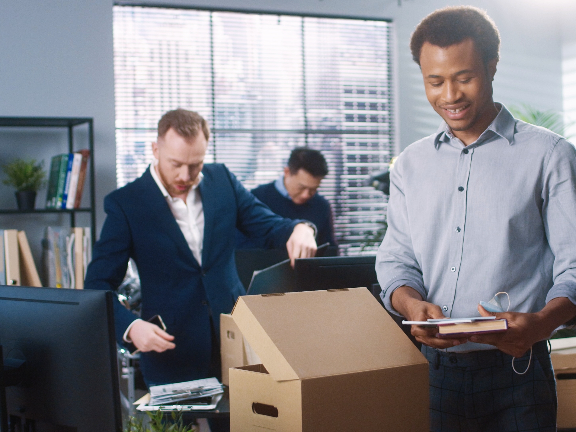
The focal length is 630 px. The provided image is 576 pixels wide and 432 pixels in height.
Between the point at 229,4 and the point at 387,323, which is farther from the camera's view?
the point at 229,4

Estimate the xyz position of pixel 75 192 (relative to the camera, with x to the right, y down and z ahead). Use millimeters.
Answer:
(-1229, -134, 3747)

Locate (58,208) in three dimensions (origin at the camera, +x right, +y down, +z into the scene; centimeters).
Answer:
(-132, -4, 373)

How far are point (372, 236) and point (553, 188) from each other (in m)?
3.50

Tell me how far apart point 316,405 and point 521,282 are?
60cm

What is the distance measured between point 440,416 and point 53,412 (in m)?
0.84

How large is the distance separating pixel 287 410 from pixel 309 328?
16 centimetres

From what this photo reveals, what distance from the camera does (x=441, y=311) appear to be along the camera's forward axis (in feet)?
4.56

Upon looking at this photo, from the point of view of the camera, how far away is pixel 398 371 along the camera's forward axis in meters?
1.15

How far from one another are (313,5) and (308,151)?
1489 millimetres

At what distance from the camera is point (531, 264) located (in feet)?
4.55

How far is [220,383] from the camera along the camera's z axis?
2166mm

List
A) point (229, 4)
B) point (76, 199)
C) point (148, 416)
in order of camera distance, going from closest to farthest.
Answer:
point (148, 416) < point (76, 199) < point (229, 4)

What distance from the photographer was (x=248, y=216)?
271 centimetres

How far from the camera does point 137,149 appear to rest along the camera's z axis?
4.66m

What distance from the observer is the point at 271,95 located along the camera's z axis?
193 inches

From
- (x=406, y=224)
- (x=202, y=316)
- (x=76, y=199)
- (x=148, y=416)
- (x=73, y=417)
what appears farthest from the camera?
(x=76, y=199)

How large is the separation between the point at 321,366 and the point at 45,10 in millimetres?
3670

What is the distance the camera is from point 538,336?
1.22 m

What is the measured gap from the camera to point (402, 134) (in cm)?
501

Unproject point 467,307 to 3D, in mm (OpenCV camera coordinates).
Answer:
(412, 211, 1426)

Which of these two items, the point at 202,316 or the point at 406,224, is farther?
the point at 202,316

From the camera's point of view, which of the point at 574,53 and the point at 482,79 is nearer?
the point at 482,79
